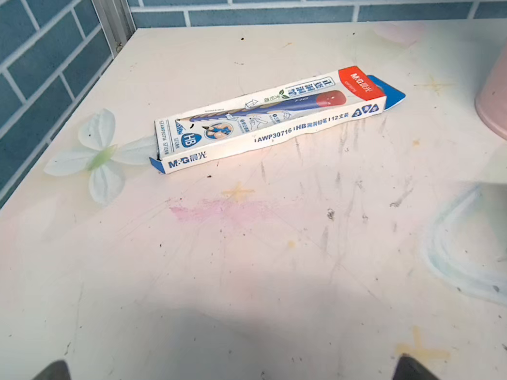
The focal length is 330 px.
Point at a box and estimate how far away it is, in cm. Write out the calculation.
Position in the image: (263, 118)
Opposite edges: (158, 147), (388, 84)
Apparent size = sqrt((388 - 158)^2 + (147 - 84)^2) = 238 px
Actual size: about 20.4 cm
Depth = focal length * actual size / apparent size = 330 * 20.4 / 238 = 28.3 cm
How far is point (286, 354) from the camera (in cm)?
16.7
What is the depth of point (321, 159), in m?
0.247
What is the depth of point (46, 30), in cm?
35.9
